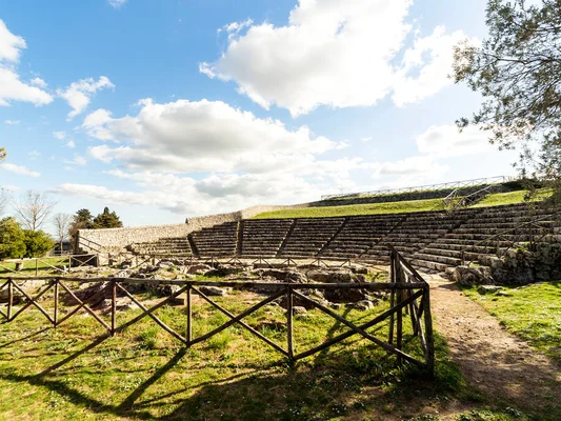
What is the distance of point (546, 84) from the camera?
6.67m

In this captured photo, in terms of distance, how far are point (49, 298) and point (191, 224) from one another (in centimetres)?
2602

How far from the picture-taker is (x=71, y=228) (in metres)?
46.8

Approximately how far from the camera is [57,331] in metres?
7.12

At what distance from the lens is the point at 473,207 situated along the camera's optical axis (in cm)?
2207

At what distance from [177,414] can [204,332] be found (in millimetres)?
2844

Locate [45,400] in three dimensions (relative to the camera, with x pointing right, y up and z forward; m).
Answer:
(-3.62, -2.93, 4.22)

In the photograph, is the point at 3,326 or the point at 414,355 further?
the point at 3,326

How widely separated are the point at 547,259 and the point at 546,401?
10609 millimetres

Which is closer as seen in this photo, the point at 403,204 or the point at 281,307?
the point at 281,307

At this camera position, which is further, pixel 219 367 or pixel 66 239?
pixel 66 239

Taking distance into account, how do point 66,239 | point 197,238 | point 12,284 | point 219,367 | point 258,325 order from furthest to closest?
point 66,239 → point 197,238 → point 12,284 → point 258,325 → point 219,367

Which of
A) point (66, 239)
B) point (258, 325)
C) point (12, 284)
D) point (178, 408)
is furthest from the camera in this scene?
point (66, 239)

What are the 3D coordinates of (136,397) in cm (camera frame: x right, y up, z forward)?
(-220, -285, 418)

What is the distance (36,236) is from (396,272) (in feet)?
120

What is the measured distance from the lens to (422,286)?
4377mm

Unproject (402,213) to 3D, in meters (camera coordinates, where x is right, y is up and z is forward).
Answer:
(12.12, -0.29, 27.50)

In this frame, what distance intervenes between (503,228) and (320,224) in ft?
56.0

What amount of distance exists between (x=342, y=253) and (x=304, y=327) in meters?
17.7

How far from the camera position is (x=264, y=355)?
17.9 ft

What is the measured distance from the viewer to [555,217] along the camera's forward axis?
7068 mm

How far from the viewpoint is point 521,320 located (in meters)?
7.13

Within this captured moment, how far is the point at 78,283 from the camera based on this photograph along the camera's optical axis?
15.6 m
